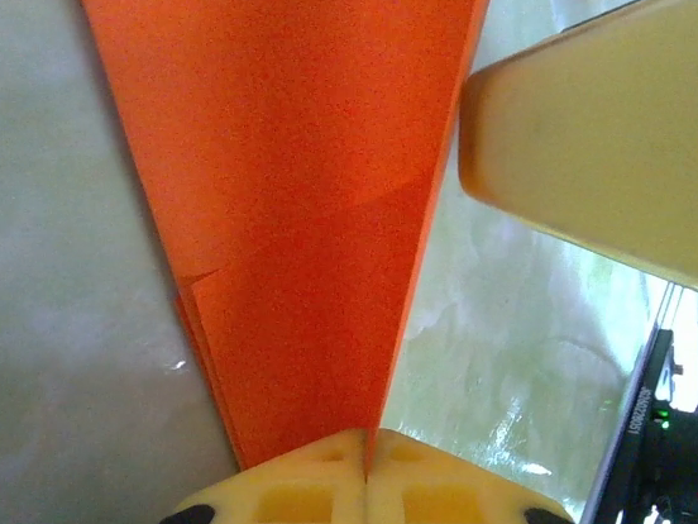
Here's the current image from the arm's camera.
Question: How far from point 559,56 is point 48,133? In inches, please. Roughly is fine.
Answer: approx. 2 inches

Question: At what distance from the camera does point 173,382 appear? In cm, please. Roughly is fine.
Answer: approx. 7 centimeters

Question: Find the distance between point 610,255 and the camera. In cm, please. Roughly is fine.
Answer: approx. 5 centimeters

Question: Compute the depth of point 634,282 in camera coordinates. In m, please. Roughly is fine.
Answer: approx. 0.30 meters

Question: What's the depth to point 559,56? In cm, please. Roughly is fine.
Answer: approx. 5 centimeters

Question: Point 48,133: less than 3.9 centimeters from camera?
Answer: no

